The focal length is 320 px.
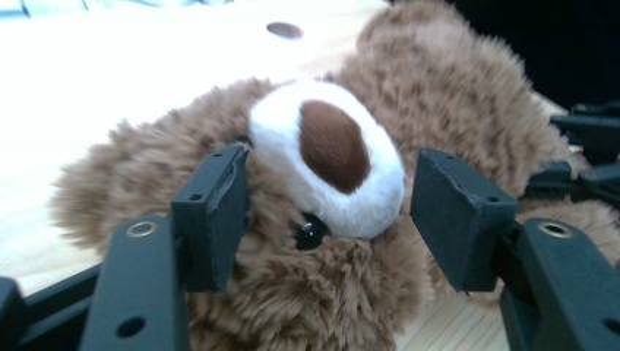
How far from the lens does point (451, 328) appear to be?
188mm

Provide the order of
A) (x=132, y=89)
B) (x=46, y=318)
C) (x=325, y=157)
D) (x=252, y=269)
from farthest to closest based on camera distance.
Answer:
(x=132, y=89) → (x=325, y=157) → (x=252, y=269) → (x=46, y=318)

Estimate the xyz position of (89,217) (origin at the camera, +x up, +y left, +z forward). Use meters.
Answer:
(-0.016, 0.083, 0.120)

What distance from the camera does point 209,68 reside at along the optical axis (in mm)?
311

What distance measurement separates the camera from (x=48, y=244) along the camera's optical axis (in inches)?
6.75

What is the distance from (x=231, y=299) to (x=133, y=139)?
70 millimetres

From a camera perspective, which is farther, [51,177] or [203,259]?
[51,177]

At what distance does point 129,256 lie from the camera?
2.51 inches

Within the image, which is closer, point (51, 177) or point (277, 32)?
point (51, 177)

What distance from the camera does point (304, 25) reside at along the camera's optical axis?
417 millimetres

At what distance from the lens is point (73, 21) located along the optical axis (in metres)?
0.32

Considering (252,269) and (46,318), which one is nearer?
(46,318)

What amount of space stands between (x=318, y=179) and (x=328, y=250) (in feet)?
0.09

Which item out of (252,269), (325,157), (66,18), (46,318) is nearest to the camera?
(46,318)

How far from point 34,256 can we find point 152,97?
148 millimetres

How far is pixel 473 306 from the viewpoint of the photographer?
200mm

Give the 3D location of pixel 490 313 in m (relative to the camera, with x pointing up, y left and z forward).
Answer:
(-0.088, -0.116, 0.199)

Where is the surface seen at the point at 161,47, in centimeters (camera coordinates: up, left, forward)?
(12.8, 14.8, 31.6)

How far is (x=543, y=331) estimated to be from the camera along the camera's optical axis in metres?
0.06

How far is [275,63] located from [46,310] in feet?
1.03

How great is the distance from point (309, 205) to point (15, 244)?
6.51 inches

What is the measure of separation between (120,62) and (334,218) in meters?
0.27

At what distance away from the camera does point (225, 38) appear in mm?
353
